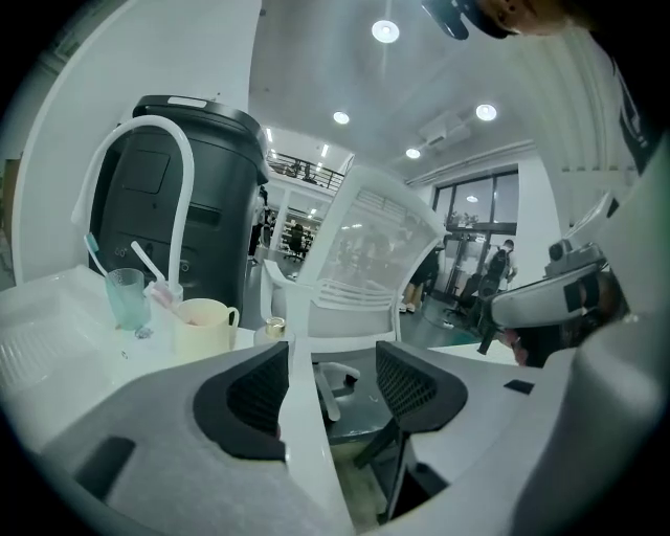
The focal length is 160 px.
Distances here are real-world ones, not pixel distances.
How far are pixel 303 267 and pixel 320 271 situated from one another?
0.157ft

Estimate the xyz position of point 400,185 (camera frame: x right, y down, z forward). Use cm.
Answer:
(15.5, -18.9, 33.4)

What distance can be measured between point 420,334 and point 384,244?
193.0cm

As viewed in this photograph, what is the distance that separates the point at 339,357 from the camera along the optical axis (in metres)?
0.425

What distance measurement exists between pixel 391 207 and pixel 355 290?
0.262 metres

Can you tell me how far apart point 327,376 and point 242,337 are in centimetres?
70.8

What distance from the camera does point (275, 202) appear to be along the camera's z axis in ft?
16.283

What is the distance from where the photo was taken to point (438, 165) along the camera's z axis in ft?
13.885

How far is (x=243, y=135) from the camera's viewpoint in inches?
14.04

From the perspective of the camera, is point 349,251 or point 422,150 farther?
point 422,150

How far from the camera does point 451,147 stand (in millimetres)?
3515

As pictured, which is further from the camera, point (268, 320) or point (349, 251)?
point (349, 251)

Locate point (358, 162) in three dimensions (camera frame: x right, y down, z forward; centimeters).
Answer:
(89.2, -386.8, 526.7)

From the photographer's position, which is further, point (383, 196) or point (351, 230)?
point (351, 230)

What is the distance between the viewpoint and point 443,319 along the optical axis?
8.491 feet

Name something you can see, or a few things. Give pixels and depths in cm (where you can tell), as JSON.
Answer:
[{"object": "black bin", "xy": [209, 188], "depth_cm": 35.6}, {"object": "teal cup", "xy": [125, 297]}, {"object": "cream mug", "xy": [201, 326], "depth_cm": 16.6}, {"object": "bottle", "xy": [274, 330], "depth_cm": 21.9}]

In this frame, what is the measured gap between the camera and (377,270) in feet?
1.643

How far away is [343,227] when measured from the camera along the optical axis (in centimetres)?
37.5
